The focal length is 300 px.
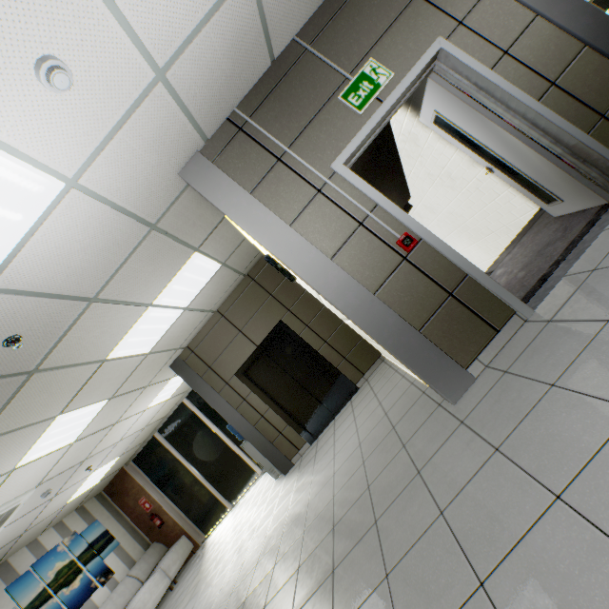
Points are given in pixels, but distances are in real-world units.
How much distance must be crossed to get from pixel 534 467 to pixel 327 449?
3.75m

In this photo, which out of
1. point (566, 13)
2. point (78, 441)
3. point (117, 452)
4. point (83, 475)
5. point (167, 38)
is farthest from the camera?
point (117, 452)

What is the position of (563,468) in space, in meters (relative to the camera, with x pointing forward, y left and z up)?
(1.38, -1.17, -0.74)

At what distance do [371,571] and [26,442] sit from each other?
462 cm

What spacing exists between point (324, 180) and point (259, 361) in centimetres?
447

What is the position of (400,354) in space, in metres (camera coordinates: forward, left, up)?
(2.64, -0.83, -0.43)

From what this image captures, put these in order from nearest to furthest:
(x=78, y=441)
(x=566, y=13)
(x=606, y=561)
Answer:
(x=606, y=561), (x=566, y=13), (x=78, y=441)

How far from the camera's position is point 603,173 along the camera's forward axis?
2689mm

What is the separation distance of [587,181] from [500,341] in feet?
5.78

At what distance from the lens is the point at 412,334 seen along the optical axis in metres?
2.64

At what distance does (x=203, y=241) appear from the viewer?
4.18 metres

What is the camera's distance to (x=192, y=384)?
6.40 metres

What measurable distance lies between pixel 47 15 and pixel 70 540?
10607 mm

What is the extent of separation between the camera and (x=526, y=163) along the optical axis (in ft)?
10.3

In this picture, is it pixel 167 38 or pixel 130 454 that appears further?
pixel 130 454

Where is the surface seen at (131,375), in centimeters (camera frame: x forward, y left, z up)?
(527, 299, -123)

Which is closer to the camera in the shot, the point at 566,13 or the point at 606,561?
the point at 606,561

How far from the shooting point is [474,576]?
1.37m

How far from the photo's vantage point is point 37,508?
598 cm

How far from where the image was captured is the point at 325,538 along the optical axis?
2.80 meters

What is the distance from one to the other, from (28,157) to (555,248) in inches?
175

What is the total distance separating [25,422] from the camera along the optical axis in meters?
3.72

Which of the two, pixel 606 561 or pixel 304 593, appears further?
pixel 304 593
